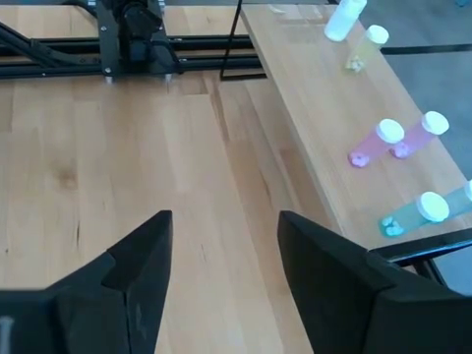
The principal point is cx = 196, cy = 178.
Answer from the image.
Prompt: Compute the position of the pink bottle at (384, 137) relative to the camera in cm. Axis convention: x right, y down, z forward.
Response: (19.4, -3.7, 32.3)

